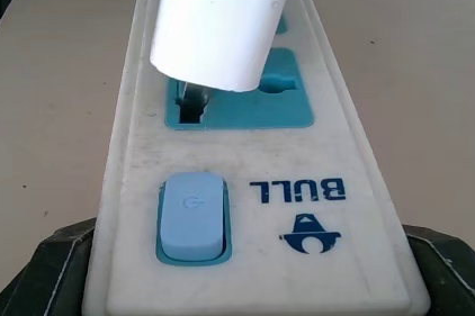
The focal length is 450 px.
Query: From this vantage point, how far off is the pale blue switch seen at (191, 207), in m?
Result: Approximately 0.078 m.
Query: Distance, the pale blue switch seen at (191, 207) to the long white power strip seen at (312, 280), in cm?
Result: About 2.4 cm, straight-line.
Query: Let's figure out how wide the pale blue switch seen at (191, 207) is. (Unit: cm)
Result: It measures about 1.1 cm.
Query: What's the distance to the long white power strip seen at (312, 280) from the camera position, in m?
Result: I'd estimate 0.072 m.
